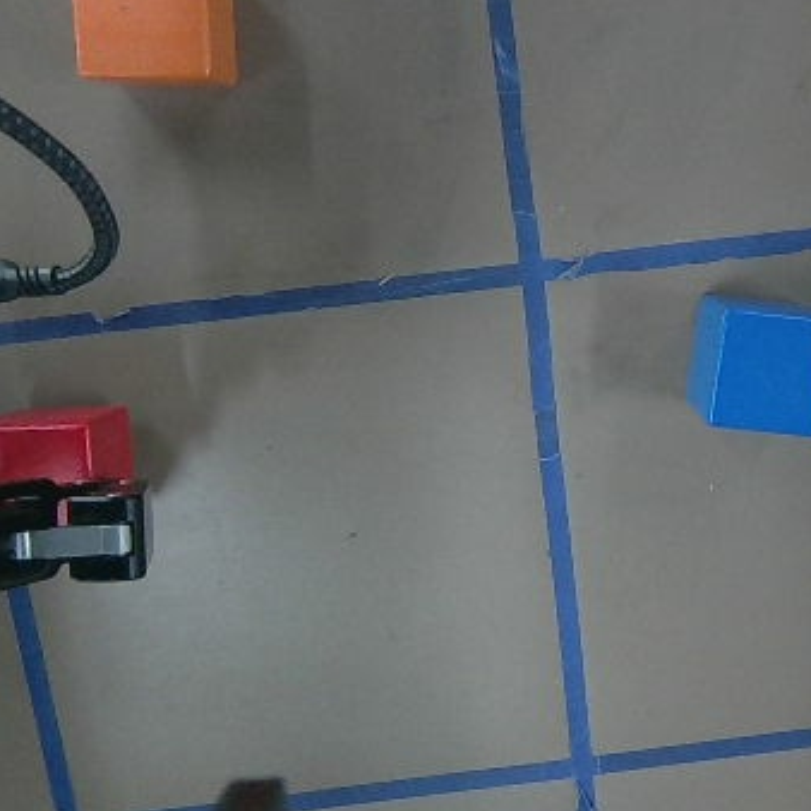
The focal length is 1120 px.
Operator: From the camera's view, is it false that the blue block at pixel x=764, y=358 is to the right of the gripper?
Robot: No.
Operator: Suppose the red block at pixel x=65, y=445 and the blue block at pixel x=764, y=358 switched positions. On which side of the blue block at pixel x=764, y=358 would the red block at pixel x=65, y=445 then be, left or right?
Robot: Right.
